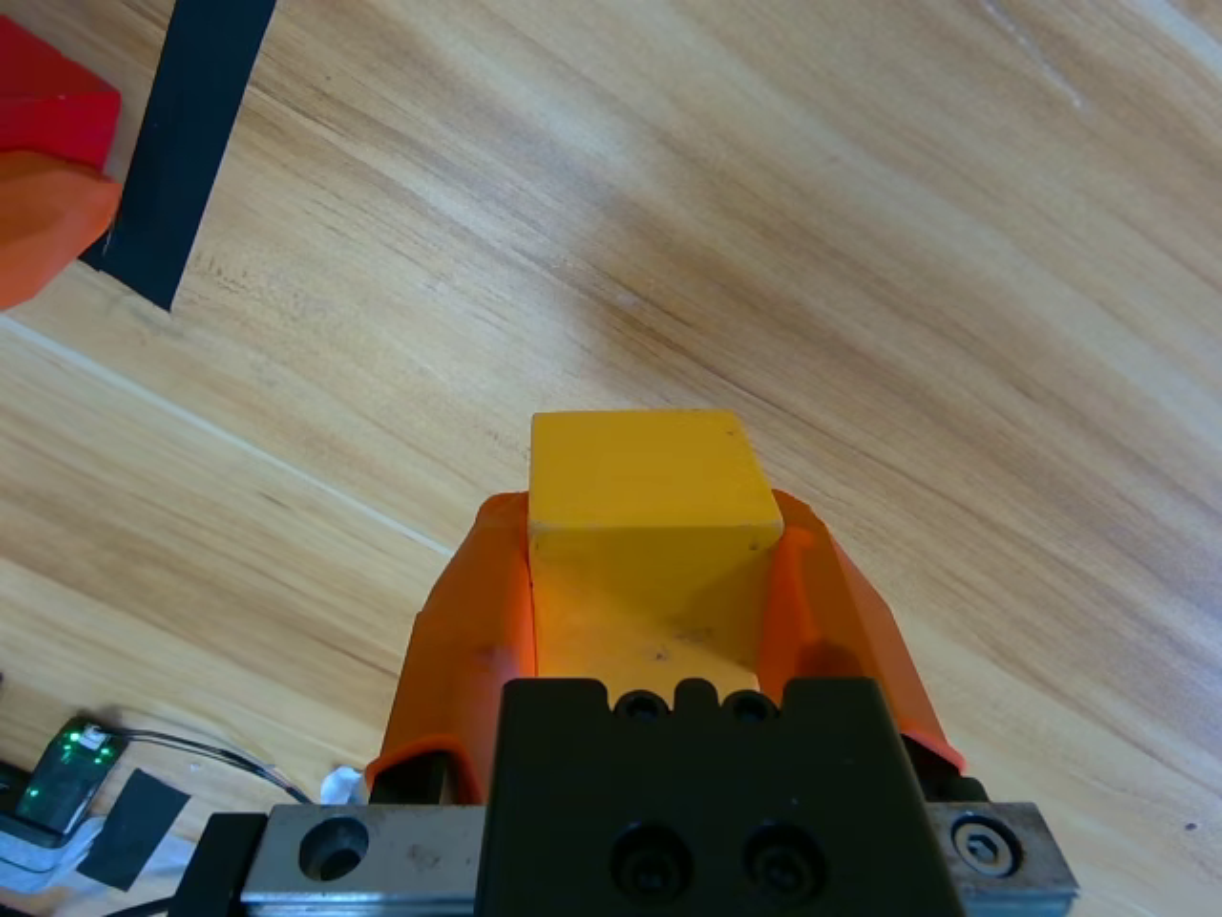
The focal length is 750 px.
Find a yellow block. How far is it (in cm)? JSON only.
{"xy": [655, 516], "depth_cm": 11.8}
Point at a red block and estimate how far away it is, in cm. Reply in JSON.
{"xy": [58, 109], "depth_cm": 16.0}
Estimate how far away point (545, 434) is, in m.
0.135
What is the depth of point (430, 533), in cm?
23.8
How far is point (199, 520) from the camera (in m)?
0.241
